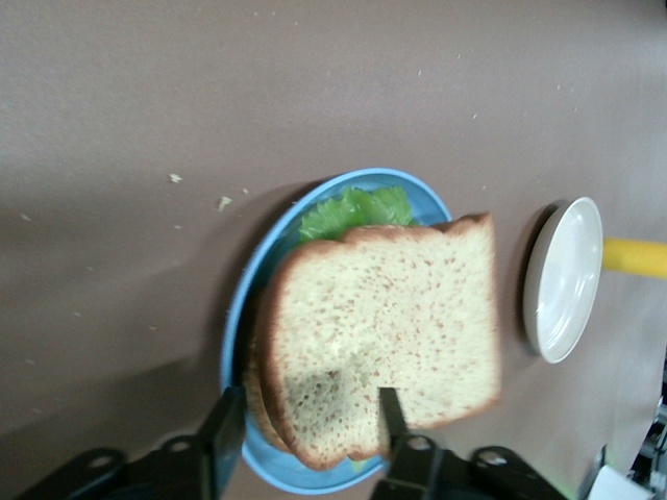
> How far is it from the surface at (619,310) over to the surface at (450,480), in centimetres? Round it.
85 centimetres
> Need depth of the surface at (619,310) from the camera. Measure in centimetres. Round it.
77 centimetres
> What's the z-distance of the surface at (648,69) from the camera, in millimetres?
654 millimetres
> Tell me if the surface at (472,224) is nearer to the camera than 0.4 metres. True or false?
true
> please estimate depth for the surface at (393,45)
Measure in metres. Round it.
0.26 metres
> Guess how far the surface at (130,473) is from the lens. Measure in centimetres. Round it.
11 centimetres
